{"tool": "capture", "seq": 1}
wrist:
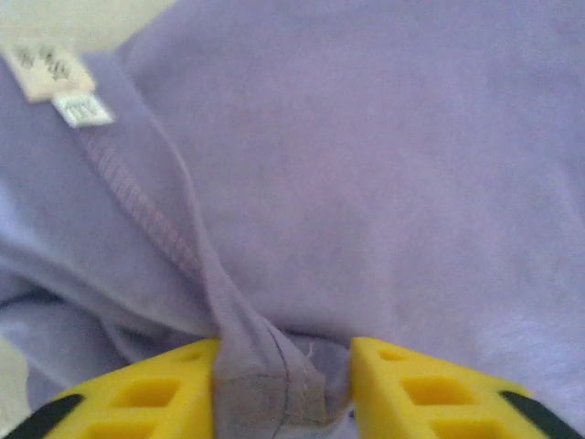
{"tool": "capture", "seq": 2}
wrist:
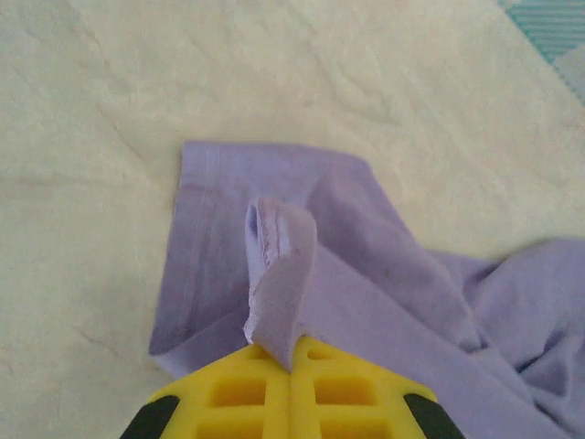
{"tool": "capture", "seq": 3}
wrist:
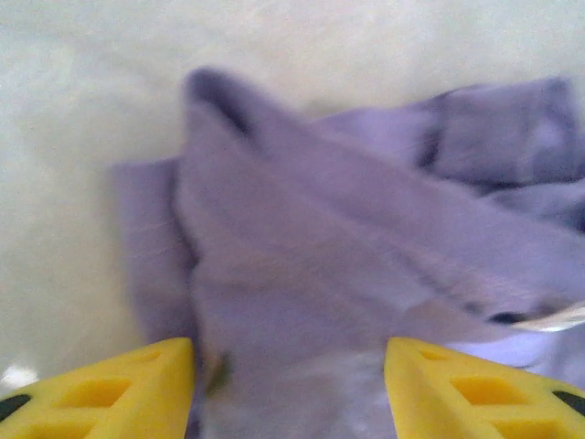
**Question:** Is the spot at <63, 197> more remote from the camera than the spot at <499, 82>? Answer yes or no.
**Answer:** no

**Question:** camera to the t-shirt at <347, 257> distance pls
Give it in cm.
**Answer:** approximately 9.0 cm

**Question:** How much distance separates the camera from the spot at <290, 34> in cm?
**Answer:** approximately 9.8 cm

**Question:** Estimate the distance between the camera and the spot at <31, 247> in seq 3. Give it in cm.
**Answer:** approximately 8.1 cm

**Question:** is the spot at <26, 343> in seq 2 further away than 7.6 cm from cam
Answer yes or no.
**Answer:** yes

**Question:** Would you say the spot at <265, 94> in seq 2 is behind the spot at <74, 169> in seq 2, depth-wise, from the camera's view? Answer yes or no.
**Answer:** yes

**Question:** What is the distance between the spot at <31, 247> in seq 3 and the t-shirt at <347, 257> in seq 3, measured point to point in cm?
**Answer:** approximately 7.4 cm

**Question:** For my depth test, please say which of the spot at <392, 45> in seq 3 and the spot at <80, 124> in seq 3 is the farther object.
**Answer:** the spot at <392, 45> in seq 3

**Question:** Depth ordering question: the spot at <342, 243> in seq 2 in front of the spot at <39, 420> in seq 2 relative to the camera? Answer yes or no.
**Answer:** no

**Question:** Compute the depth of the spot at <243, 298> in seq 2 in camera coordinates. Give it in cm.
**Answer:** approximately 21.6 cm

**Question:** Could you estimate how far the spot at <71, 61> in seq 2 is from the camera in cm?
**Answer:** approximately 20.2 cm

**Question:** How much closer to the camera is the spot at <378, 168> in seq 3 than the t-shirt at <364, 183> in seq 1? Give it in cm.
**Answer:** 5.6 cm

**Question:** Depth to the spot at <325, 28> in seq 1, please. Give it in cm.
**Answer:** approximately 14.9 cm

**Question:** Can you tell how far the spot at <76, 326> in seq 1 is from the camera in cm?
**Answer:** approximately 10.1 cm

